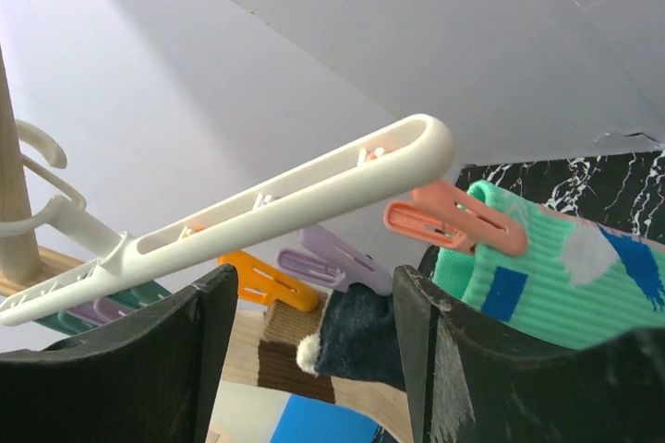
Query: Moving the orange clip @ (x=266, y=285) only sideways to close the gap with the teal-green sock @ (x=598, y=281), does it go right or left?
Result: Right
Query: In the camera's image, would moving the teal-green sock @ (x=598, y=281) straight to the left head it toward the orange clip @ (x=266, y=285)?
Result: Yes
